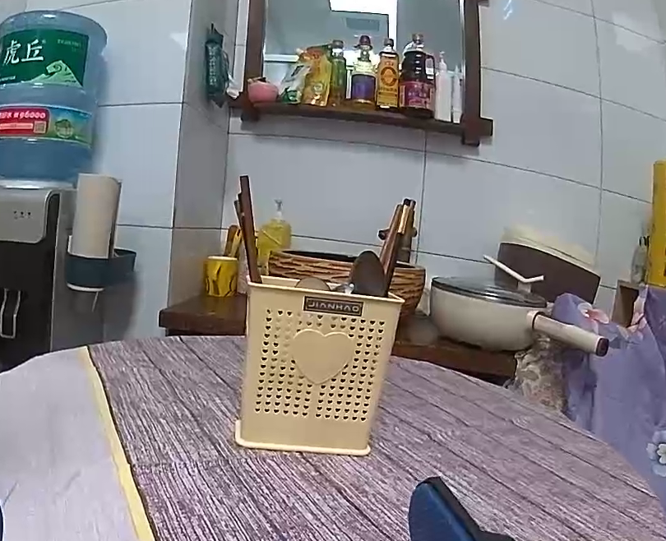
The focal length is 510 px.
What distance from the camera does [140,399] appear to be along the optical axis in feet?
1.676

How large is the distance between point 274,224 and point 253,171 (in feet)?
0.621

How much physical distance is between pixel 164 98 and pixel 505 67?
1.019 metres

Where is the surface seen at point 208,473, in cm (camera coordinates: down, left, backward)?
(16.6, 9.8, -38.2)

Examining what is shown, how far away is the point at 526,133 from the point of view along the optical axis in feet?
4.729

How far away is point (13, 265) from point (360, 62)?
1.069 metres

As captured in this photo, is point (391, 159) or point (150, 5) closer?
point (150, 5)

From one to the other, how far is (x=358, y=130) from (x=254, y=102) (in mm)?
310

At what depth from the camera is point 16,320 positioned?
86.1 centimetres

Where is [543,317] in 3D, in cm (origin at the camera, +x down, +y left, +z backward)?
(8.2, -44.5, -98.7)

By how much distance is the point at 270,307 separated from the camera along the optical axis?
0.431 meters

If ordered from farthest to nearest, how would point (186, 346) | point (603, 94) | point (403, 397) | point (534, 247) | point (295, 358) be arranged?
point (603, 94) > point (534, 247) > point (186, 346) > point (403, 397) > point (295, 358)

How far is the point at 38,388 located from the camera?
0.476 m

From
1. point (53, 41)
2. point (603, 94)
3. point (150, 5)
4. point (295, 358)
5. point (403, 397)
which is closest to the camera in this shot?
point (295, 358)

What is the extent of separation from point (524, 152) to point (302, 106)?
68.0 cm

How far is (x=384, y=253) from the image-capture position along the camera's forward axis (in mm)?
523

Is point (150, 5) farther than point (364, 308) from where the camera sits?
Yes

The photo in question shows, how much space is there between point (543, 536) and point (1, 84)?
116.2 cm

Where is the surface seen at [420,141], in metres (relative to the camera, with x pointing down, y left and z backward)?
(-0.380, -0.271, -1.458)

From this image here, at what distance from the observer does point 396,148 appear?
146.3 centimetres

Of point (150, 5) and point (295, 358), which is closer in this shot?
point (295, 358)

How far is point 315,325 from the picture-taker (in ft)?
1.443

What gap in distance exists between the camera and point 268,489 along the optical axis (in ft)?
1.221
